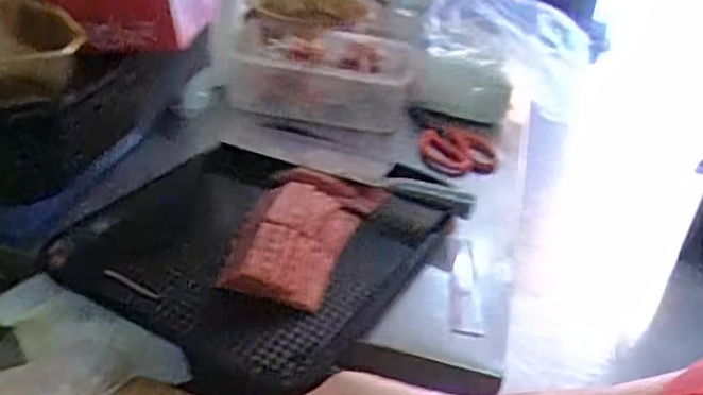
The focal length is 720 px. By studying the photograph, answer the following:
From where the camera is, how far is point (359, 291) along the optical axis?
68.8 centimetres

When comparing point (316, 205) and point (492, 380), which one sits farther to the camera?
point (316, 205)

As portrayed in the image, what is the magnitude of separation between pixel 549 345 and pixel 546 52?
113.4cm

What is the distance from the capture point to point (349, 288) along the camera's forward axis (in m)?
0.69

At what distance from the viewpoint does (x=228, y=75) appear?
96.1 centimetres

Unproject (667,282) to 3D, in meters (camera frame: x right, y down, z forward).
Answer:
(1.076, 0.291, 2.448)

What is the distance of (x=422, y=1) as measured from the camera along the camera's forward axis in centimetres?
135.6

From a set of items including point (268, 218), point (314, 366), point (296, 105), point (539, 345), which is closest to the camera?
point (314, 366)

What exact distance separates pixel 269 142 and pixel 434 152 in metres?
0.21

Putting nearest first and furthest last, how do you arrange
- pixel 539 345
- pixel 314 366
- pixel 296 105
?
pixel 314 366
pixel 296 105
pixel 539 345

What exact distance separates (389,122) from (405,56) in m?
0.10

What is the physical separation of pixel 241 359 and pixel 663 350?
5.590 feet

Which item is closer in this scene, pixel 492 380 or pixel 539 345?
pixel 492 380

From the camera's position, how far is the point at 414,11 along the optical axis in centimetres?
132.3

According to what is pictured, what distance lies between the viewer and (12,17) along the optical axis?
679 millimetres

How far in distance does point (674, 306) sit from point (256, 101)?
1573 millimetres

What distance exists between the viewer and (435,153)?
0.92m

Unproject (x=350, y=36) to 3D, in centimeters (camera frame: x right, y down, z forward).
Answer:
(-0.1, -23.3, 104.3)

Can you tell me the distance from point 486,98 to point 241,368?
0.58 metres

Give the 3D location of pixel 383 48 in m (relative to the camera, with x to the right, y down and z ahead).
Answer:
(0.047, -0.215, 1.036)

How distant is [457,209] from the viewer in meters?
0.78

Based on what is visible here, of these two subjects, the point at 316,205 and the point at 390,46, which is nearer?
the point at 316,205

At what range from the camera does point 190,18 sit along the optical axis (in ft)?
2.88
